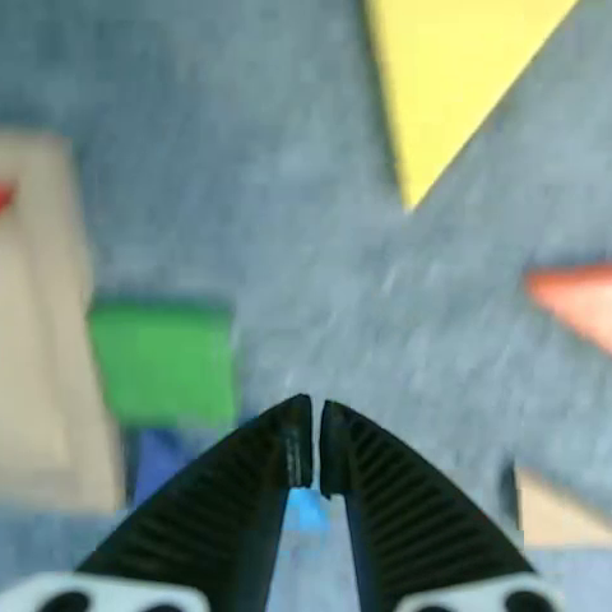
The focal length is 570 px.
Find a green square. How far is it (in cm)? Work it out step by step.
Pixel: (163, 353)
Endpoints: (98, 364), (231, 364)
Apparent span = 231 - 98 = 133 px
Actual span ≈ 3.6 cm
Depth = focal length * actual span / apparent span = 570 * 3.6 / 133 = 15.4 cm
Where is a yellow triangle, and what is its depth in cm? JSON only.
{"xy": [451, 56], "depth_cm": 12.1}
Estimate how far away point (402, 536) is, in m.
0.088
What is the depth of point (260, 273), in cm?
15.1
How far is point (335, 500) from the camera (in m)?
0.192
